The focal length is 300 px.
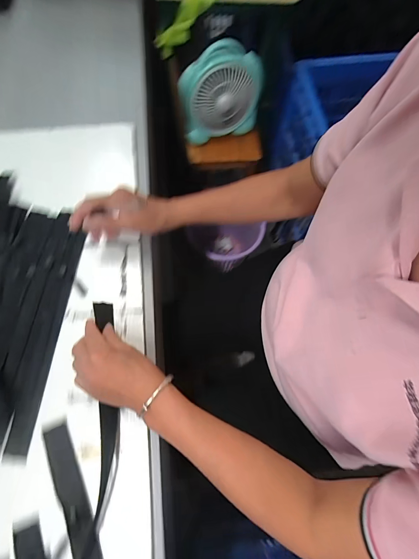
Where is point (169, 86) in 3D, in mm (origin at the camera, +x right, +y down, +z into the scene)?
(-126, -610, 951)

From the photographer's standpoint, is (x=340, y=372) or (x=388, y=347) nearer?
(x=388, y=347)

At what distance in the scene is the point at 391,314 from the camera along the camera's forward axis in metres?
0.24

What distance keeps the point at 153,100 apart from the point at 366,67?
0.65 m

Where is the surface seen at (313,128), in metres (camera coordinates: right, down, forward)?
(0.291, -0.420, 0.839)

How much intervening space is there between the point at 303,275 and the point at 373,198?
120 millimetres

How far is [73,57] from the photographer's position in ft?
2.66

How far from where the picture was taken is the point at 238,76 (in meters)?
0.81

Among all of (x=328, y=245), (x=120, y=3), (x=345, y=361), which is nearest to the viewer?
(x=345, y=361)

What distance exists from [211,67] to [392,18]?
99.5 centimetres

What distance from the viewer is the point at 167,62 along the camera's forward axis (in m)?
0.85

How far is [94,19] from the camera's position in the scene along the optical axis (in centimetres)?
72.1

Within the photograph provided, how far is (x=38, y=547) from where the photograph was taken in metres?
0.35

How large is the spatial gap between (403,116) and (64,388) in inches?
18.65

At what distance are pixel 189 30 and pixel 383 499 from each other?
36.84 inches

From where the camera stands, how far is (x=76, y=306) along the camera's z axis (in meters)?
0.44

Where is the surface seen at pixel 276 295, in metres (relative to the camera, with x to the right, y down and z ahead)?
(0.097, 0.023, 0.438)

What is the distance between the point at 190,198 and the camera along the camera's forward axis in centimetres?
45.6

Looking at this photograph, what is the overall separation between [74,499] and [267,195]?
501 millimetres

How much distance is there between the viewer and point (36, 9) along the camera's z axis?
0.70 meters

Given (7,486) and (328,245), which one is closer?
(328,245)

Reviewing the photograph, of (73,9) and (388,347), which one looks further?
(73,9)

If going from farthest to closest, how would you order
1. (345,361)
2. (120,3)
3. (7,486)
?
(120,3)
(7,486)
(345,361)
